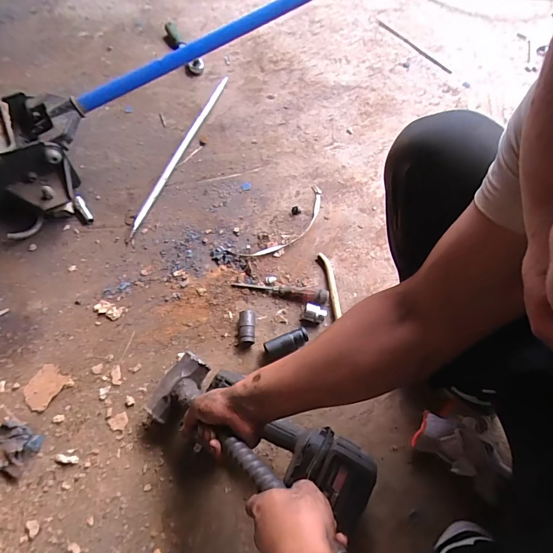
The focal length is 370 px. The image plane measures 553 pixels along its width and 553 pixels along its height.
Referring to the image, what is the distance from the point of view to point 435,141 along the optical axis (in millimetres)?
363

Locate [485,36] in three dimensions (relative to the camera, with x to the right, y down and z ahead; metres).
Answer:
(0.628, -0.722, 1.125)

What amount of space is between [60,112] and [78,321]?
42.0cm

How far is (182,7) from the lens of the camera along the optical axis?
1.16 metres

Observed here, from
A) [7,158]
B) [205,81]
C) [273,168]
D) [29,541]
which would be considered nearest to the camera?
[29,541]

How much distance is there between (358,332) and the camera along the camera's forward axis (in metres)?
0.39

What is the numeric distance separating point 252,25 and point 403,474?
90.7 centimetres

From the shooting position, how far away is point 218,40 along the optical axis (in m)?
0.79

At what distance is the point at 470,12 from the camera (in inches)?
45.91

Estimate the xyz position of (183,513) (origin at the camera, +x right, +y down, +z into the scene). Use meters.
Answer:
(-0.138, 0.352, 0.556)

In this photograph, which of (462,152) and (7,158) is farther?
(7,158)

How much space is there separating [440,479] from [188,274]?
0.56 metres

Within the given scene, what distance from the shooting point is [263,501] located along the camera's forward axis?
0.36 meters

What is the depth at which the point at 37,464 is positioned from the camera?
575mm

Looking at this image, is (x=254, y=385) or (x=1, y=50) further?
(x=1, y=50)

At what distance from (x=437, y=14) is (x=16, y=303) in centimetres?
140.3

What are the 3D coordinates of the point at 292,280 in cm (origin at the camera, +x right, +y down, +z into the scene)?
(3.2, 0.9, 74.9)

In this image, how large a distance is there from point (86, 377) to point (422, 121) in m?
0.64

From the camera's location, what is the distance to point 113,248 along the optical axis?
30.49 inches

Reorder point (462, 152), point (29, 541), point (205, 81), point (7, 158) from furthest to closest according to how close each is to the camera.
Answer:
1. point (205, 81)
2. point (7, 158)
3. point (29, 541)
4. point (462, 152)

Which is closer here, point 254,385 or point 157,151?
point 254,385

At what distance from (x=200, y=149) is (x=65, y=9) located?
0.76 m

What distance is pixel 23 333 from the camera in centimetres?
67.7
